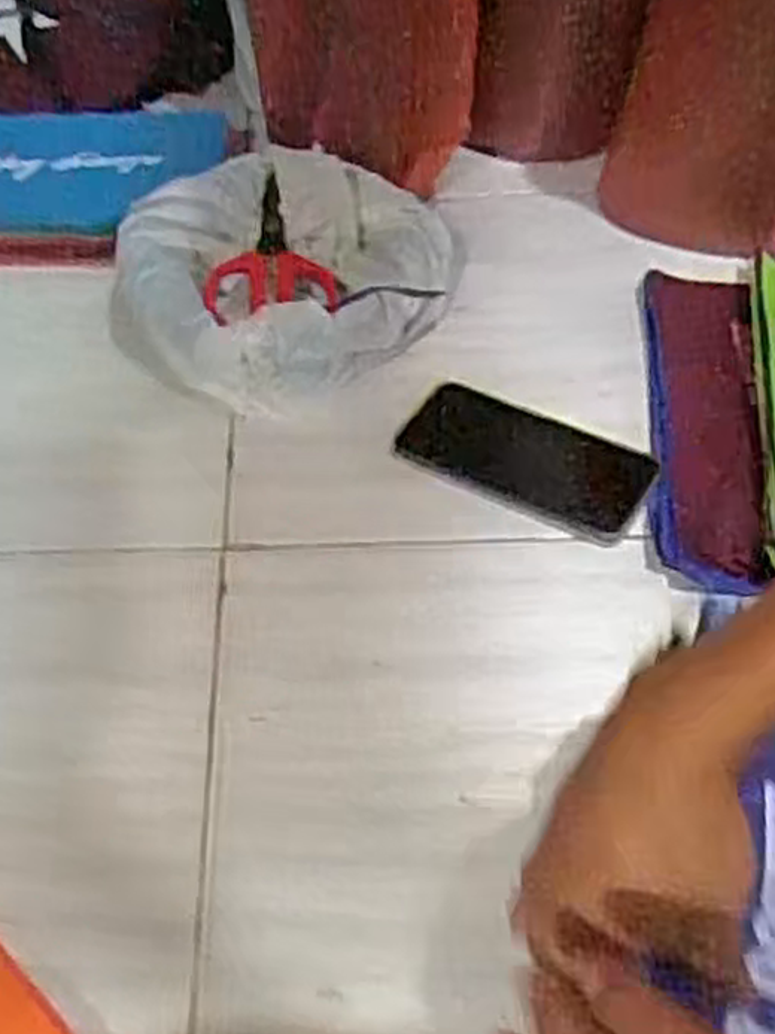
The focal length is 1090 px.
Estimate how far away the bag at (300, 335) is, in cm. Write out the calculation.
Edge pixels: (112, 278), (459, 278)
Actual size parallel to the image plane ≈ 25.5 cm
Size in the image = 459 − 112 = 347 px
Depth = focal length × actual size ÷ size in the image = 1090 × 25.5 ÷ 347 = 80.1 cm
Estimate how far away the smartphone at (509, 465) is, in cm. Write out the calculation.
Edge pixels: (412, 416), (642, 507)
Actual size parallel to the image plane ≈ 16.1 cm
Size in the image = √((642 − 412)² + (507 − 416)²) = 247 px
Depth = focal length × actual size ÷ size in the image = 1090 × 16.1 ÷ 247 = 71.0 cm
